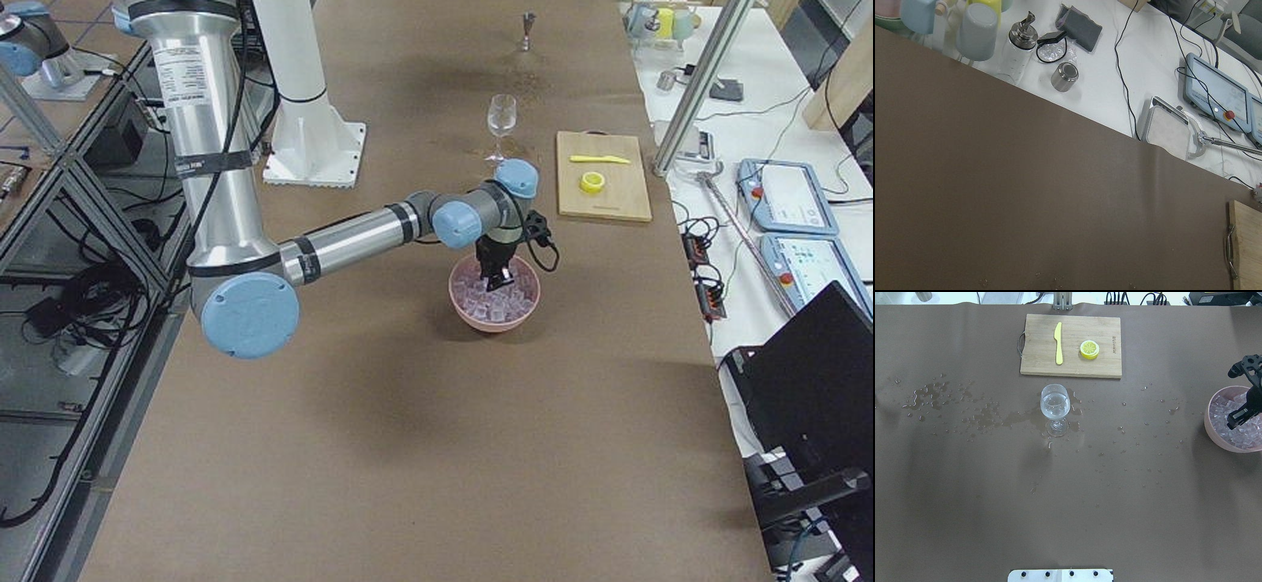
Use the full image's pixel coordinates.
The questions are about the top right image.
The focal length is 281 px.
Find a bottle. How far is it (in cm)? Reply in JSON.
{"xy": [1020, 42], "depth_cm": 50.6}
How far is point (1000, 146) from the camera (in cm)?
47.6
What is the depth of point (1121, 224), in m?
0.52
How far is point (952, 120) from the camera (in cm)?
45.5
